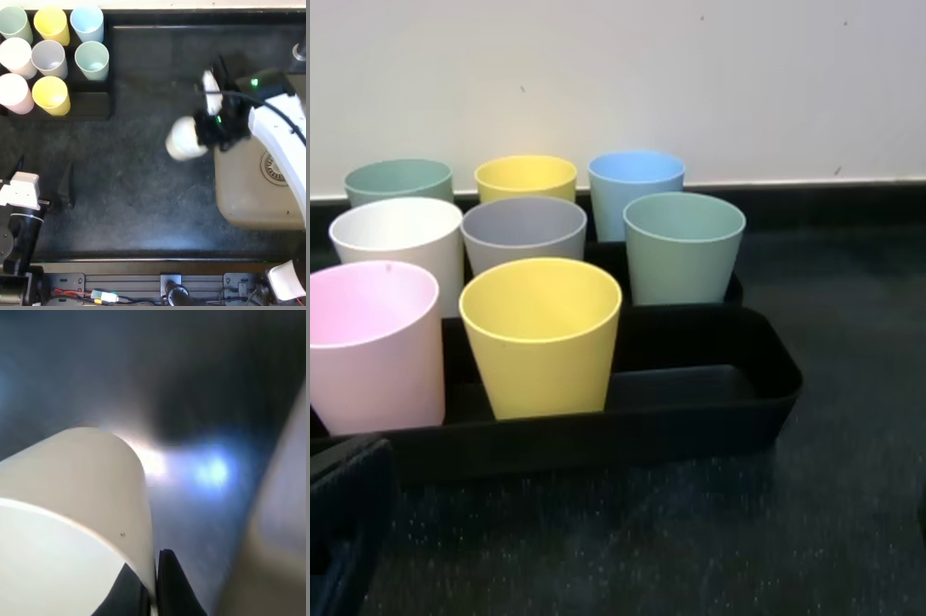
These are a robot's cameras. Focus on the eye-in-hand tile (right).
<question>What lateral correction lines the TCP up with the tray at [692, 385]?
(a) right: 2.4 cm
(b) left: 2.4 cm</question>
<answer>a</answer>
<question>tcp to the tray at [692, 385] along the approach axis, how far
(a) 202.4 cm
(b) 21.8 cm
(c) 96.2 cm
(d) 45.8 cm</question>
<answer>b</answer>
